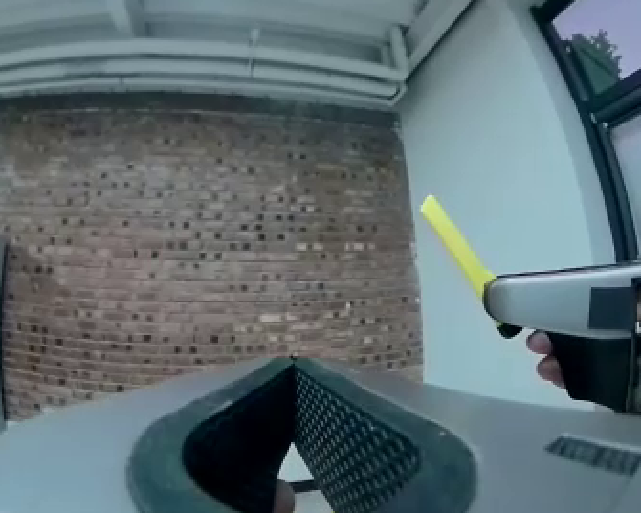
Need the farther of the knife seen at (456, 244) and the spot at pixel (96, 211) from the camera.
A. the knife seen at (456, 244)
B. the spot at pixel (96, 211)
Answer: B
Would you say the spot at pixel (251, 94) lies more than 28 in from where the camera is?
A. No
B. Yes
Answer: B
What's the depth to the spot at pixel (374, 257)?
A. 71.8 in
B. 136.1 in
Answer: A
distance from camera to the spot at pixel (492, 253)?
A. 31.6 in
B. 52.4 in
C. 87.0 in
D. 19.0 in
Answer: B
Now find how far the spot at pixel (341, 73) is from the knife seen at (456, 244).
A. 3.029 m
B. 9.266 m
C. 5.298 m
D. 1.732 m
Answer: D
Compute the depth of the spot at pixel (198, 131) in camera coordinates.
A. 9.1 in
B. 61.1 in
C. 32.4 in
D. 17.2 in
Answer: B
